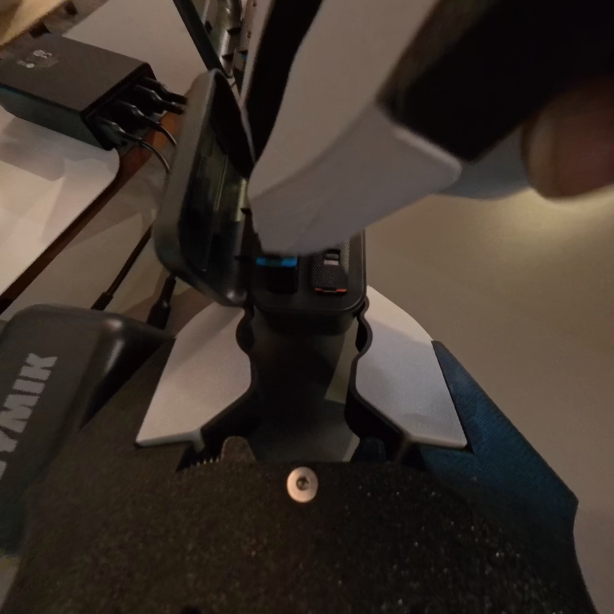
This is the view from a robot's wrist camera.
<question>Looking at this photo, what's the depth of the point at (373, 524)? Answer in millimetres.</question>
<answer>about 44mm</answer>
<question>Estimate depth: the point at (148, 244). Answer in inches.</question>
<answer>about 6.7in</answer>
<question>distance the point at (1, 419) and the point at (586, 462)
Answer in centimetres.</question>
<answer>about 23.5cm</answer>
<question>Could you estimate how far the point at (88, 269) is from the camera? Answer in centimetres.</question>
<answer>about 16.5cm</answer>
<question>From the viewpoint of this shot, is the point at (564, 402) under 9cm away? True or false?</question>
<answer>false</answer>
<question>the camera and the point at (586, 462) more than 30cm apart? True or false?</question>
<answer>false</answer>
